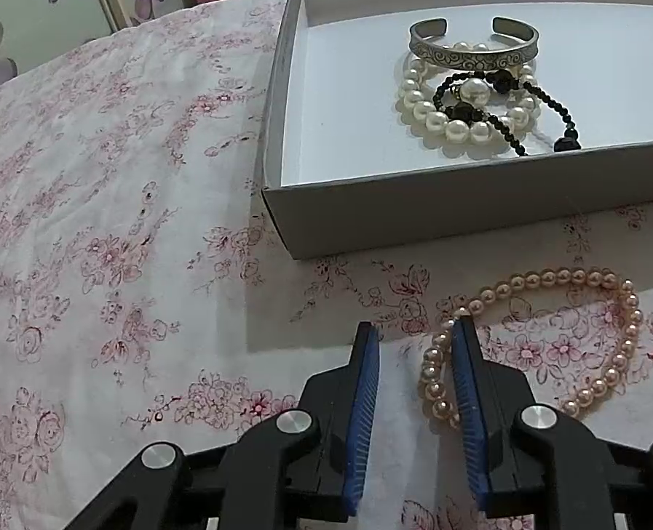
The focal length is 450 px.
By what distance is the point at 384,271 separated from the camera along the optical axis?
0.475ft

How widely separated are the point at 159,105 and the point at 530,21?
0.742ft

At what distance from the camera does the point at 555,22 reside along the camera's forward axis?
215 millimetres

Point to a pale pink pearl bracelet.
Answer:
(563, 333)

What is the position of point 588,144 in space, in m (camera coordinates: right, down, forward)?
(0.105, -0.049, 0.155)

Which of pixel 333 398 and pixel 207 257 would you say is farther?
pixel 207 257

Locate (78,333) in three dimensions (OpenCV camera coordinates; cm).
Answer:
(-9.9, 2.8, 15.7)

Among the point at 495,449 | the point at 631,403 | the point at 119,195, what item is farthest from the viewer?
the point at 119,195

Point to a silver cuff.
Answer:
(473,42)

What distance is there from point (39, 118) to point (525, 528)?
0.371 m

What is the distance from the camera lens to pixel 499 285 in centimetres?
13.2

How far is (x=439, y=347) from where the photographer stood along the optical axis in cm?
12.6

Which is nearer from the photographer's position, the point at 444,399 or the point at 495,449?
the point at 495,449

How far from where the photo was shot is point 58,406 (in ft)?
0.461

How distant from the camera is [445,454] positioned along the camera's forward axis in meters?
0.109

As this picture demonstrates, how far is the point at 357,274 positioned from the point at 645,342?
0.310 ft

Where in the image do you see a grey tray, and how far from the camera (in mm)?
(490, 202), 130 mm

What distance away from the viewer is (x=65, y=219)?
0.199 meters

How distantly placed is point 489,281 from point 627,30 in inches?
8.24

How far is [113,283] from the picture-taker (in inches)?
6.60
